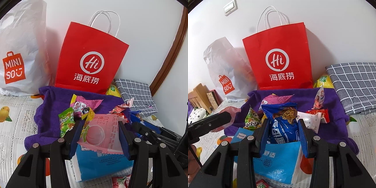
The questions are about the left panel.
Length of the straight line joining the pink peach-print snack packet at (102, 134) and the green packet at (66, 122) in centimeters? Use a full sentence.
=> The actual distance between the pink peach-print snack packet at (102, 134) and the green packet at (66, 122) is close to 12.3 centimeters.
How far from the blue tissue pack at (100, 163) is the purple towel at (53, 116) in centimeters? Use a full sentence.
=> The straight-line distance between the purple towel at (53, 116) and the blue tissue pack at (100, 163) is 18.9 centimeters.
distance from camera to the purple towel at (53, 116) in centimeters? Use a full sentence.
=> The distance from the camera to the purple towel at (53, 116) is 24.1 centimeters.
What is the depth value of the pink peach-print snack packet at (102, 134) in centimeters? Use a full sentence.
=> The distance between the lens and the pink peach-print snack packet at (102, 134) is 9.5 centimeters.
